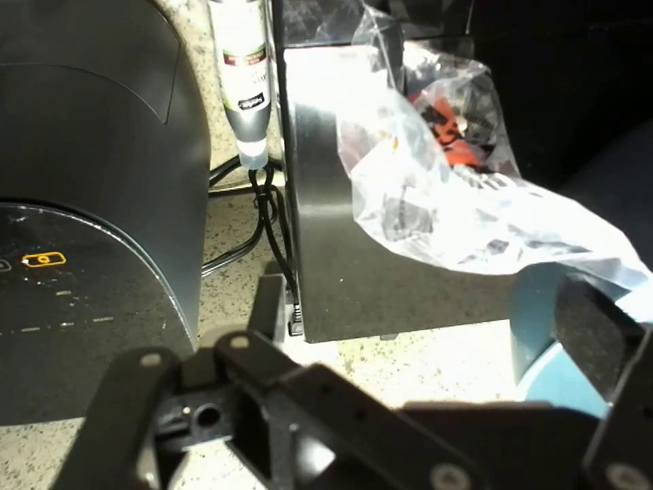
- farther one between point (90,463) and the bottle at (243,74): The bottle at (243,74)
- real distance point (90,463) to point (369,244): 287 millimetres
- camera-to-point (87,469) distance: 79 millimetres
